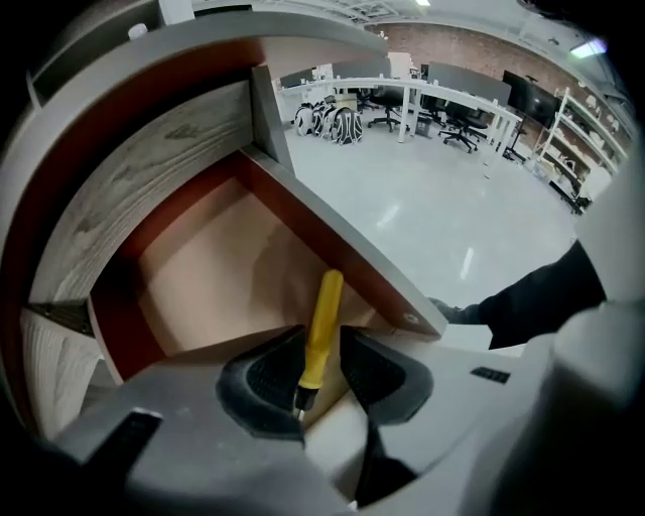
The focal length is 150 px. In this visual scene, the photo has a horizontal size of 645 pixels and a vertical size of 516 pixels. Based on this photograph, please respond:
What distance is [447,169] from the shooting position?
1.248 m

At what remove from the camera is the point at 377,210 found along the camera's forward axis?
102.5cm

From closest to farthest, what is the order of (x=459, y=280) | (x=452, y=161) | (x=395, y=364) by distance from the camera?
1. (x=395, y=364)
2. (x=459, y=280)
3. (x=452, y=161)

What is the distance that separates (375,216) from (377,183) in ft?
1.315

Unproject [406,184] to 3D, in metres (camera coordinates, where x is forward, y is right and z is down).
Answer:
(1.147, 0.732, -0.621)

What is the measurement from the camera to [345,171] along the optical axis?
1.322 meters

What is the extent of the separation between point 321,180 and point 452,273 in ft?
4.020

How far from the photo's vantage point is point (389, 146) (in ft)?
5.170

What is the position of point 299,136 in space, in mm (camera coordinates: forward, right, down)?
(2050, -359, -1925)

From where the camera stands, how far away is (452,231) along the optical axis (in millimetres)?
868

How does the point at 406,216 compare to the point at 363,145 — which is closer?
the point at 406,216

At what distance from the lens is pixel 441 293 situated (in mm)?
692

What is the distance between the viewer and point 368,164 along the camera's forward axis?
1357 millimetres

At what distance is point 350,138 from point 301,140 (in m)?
0.764

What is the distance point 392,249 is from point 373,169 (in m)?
0.911

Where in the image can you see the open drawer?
(191,266)

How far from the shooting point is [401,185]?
1141mm
